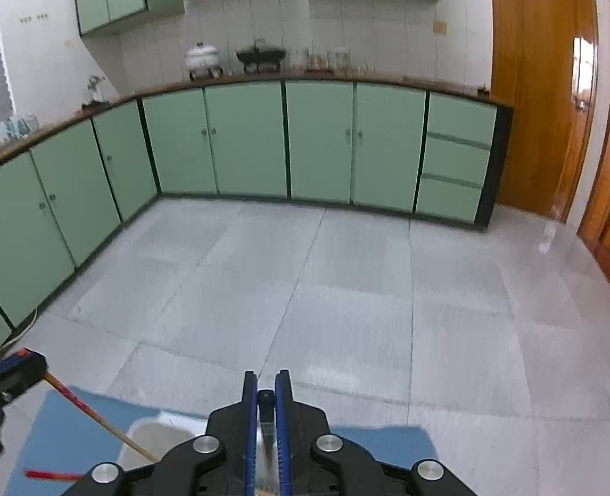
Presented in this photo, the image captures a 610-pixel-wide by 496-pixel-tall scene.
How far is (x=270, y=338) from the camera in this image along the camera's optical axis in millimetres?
1128

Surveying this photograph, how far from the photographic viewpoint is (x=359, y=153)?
5.558ft

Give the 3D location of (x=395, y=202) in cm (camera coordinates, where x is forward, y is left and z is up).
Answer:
(180.3, -51.2, 26.7)

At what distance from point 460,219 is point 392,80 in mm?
854

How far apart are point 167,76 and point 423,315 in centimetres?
237.5

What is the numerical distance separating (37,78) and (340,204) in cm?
214.6

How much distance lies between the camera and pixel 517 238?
5.774ft

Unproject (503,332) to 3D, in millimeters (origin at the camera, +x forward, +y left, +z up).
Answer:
(1140, -830, -310)

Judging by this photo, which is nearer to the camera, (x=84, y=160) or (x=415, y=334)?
(x=415, y=334)

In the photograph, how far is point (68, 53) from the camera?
5.044ft

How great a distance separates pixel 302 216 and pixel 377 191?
0.450m

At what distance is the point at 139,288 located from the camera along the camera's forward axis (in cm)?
135.3

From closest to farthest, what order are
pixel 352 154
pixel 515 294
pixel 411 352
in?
pixel 411 352 → pixel 515 294 → pixel 352 154

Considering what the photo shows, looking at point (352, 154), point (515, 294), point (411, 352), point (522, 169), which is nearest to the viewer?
point (411, 352)

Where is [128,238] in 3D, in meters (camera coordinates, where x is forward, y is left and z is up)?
(1.718, 1.025, 0.083)

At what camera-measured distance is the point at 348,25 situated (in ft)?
5.683

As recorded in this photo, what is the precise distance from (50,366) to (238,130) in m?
1.532

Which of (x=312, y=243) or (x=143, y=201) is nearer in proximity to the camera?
(x=312, y=243)

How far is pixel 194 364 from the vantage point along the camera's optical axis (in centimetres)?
102.4

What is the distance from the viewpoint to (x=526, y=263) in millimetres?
1539

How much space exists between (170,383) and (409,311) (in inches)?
36.87

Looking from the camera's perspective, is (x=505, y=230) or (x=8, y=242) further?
(x=505, y=230)

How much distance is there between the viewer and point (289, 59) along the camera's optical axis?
1741mm
